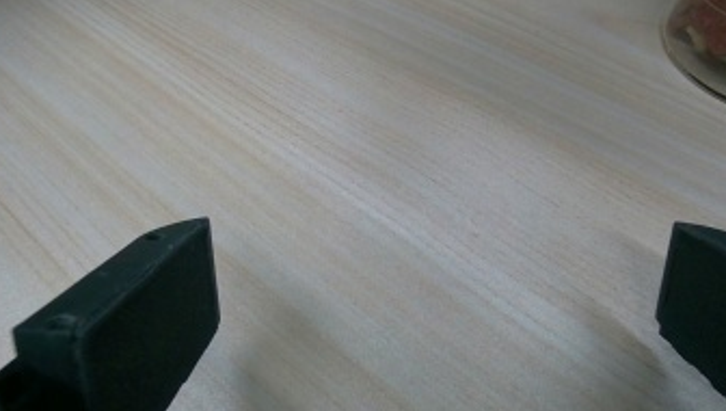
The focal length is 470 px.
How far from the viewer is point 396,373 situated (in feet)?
0.333

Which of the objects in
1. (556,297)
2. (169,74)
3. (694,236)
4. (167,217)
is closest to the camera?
(694,236)

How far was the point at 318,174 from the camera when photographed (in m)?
0.132

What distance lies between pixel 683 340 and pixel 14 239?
158 mm

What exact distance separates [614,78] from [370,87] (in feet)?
0.247

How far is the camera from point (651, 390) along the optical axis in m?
0.094

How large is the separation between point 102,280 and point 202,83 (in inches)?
4.15

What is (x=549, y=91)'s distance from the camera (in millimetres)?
139

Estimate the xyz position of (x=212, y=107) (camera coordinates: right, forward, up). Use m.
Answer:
(-0.046, 0.150, 0.031)

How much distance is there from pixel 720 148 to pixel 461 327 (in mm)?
89

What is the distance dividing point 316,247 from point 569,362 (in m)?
0.064

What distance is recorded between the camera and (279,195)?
129 mm

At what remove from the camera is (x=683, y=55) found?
0.442 ft

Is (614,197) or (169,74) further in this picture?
(169,74)

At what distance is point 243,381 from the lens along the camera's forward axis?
0.104 m

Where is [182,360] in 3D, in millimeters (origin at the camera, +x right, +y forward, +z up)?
(-28, 75, -24)

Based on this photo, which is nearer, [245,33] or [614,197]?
[614,197]

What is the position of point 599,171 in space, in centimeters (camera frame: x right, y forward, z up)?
(6.4, 12.2, 0.9)

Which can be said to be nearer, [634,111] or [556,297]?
[556,297]

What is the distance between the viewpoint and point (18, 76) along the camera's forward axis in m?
0.166

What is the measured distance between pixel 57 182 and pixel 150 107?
3.4 cm

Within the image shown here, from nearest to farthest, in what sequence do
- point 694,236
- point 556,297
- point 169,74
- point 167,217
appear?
point 694,236, point 556,297, point 167,217, point 169,74

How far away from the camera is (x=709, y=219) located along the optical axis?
4.40 inches
